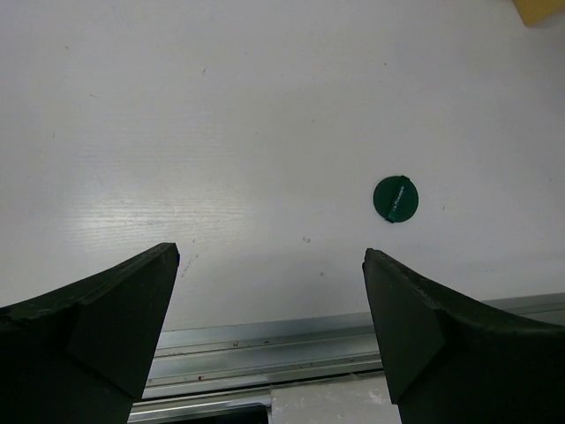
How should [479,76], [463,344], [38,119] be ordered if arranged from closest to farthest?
[463,344]
[38,119]
[479,76]

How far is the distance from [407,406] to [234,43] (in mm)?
383

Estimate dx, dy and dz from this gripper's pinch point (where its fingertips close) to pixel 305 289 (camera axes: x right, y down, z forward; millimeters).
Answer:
(30, 62, 222)

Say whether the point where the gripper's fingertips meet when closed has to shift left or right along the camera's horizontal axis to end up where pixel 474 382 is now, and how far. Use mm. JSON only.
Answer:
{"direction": "right", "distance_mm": 43}

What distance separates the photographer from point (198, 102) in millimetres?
370

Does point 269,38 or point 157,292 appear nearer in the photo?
point 157,292

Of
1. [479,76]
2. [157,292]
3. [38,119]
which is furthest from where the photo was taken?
[479,76]

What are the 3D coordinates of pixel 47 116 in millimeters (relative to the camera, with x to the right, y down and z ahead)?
(-239, -101, 349)

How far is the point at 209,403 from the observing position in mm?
353

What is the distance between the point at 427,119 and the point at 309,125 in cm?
14.2

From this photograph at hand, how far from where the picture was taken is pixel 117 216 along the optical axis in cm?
35.1

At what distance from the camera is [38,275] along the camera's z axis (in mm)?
337

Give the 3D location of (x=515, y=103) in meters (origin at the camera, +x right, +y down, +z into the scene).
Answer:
(0.286, -0.137, 0.421)

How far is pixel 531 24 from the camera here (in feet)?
1.391

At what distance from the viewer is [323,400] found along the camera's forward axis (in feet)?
1.179

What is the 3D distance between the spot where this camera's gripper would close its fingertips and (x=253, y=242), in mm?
220

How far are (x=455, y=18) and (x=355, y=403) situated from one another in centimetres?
46.3

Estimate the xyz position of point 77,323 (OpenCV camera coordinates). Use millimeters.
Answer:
(-46, 24, 77)

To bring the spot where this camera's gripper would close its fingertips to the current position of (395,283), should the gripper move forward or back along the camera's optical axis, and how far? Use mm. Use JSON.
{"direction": "back", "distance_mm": 40}

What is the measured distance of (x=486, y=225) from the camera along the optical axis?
1.328 feet

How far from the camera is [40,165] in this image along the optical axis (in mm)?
344

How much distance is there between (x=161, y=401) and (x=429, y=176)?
0.380 m

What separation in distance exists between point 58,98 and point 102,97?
0.043 metres

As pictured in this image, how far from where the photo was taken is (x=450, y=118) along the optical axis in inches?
16.07

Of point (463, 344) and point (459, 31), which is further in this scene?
point (459, 31)

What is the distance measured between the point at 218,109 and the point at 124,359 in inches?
12.33
